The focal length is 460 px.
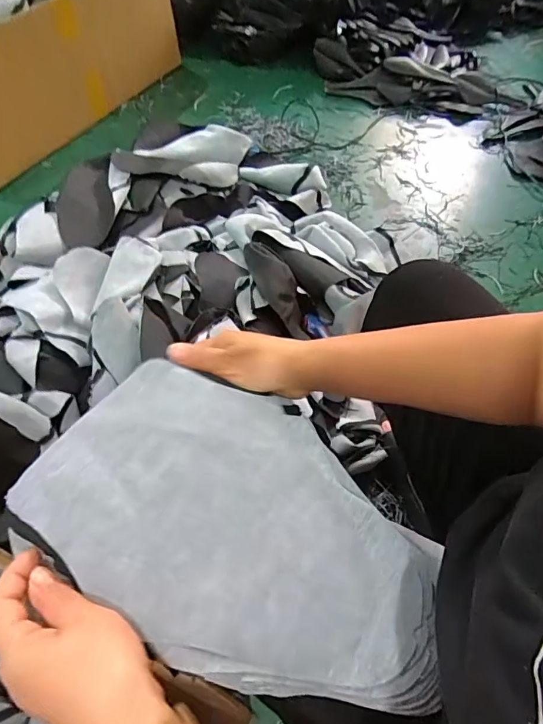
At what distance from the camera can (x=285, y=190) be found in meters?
1.169

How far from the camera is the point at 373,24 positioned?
1.458 metres

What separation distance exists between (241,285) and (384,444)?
14.69 inches

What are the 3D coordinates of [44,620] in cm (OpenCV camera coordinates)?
(-14.1, 16.3, 28.8)

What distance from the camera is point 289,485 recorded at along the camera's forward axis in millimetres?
344

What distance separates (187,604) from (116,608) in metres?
0.046

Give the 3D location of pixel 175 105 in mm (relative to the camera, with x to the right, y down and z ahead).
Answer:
(-283, -765, 1405)

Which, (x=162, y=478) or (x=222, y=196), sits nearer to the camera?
(x=162, y=478)

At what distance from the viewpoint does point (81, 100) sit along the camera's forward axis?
1243 mm

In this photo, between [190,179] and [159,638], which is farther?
[190,179]

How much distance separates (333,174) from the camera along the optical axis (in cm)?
124.4

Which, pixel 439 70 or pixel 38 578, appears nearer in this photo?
pixel 38 578

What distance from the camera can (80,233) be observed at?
102.3cm

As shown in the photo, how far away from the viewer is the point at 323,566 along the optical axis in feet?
1.041

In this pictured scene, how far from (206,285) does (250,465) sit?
23.14 inches

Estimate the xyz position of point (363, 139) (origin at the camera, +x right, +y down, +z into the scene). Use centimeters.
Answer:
(27.0, -63.7, 132.7)

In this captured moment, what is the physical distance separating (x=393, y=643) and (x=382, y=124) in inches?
55.45

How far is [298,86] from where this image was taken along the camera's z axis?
147.9cm

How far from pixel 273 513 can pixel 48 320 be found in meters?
0.637

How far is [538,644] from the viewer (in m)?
0.206

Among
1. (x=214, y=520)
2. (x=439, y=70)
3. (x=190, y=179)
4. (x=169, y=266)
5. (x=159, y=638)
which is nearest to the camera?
(x=159, y=638)

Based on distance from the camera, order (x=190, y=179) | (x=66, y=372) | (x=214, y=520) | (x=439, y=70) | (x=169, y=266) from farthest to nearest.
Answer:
(x=439, y=70)
(x=190, y=179)
(x=169, y=266)
(x=66, y=372)
(x=214, y=520)

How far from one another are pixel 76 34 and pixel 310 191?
66.6 cm
